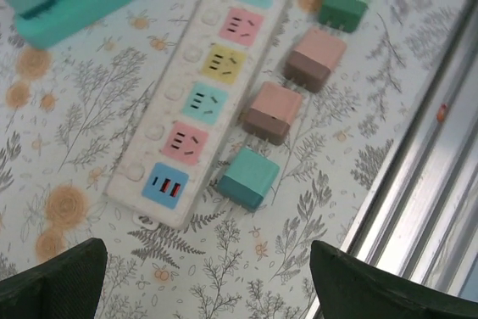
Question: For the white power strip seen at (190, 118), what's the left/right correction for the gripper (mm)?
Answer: Roughly 16 mm left.

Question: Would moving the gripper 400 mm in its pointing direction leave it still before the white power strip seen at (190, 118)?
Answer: no

